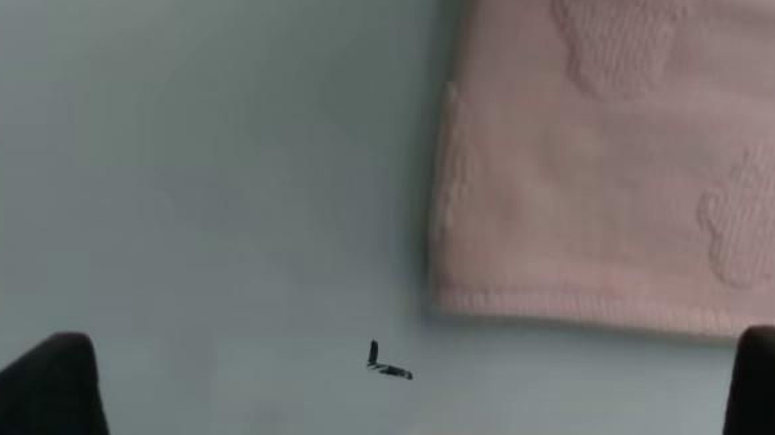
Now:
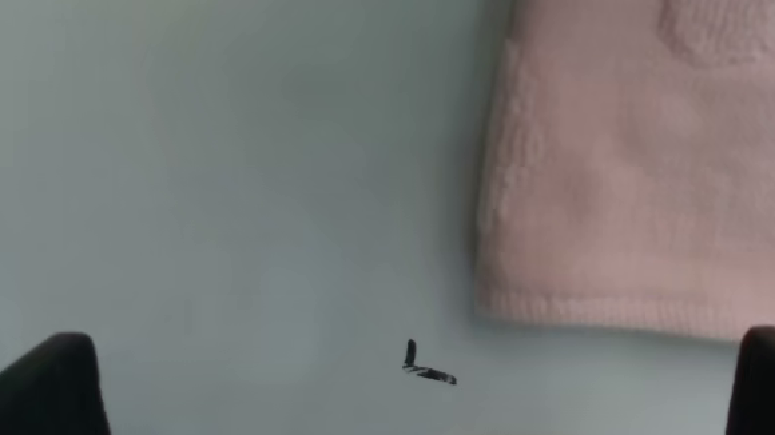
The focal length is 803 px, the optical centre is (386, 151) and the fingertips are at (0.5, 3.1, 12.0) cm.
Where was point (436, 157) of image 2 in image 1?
[393, 180]
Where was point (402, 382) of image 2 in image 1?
[367, 379]
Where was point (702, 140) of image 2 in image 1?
[605, 161]
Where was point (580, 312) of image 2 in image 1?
[512, 305]
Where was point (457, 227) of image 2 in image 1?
[411, 239]
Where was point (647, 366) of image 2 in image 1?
[569, 351]
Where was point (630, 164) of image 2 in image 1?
[549, 182]
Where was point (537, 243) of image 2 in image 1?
[476, 247]
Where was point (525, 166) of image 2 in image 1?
[465, 183]
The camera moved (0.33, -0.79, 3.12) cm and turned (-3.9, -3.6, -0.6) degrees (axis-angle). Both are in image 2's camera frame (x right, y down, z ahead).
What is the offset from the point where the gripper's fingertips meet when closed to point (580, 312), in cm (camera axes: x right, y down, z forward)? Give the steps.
In image 1: (512, 305)
Lens distortion: small
Without the rotation = (512, 305) rotated by (3.9, 3.6, 0.6) degrees = (561, 252)
Shift in y = 252 - 312 = -60 px
Pixels from centre = 252 - 151 = 101 px
Depth = (focal length × move down - pixels from centre × move ahead) / shift = (803 × (-0.79) - 101 × 3.12) / (-60) = (-634.37 - 315.12) / (-60) = -949.49 / (-60) = 15.8 cm
Right of the camera = (x - centre x) × depth / focal length = (580 - 386) × 15.8 / 803 = 3.8 cm
Down from the camera = (y - centre y) × depth / focal length = (312 - 151) × 15.8 / 803 = 3.2 cm
From the fingertips = (right, down, depth) - fingertips = (3.8, 3.2, 15.8) - (0.5, 3.1, 12.0) = (3.3, 0.1, 3.8) cm
Is that point where the fingertips would close? no
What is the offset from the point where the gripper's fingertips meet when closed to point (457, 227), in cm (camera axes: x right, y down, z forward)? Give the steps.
In image 1: (411, 239)
Lens distortion: small
Without the rotation = (411, 239) rotated by (3.9, 3.6, 0.6) degrees = (461, 185)
Shift in y = 185 - 227 = -42 px
Pixels from centre = 185 - 151 = 34 px
Depth = (focal length × move down - pixels from centre × move ahead) / shift = (803 × (-0.79) - 34 × 3.12) / (-42) = (-634.37 - 106.08) / (-42) = -740.45 / (-42) = 17.6 cm
Right of the camera = (x - centre x) × depth / focal length = (457 - 386) × 17.6 / 803 = 1.6 cm
Down from the camera = (y - centre y) × depth / focal length = (227 - 151) × 17.6 / 803 = 1.7 cm
From the fingertips = (right, down, depth) - fingertips = (1.6, 1.7, 17.6) - (0.5, 3.1, 12.0) = (1.1, -1.4, 5.6) cm
Is that point where the fingertips would close? no
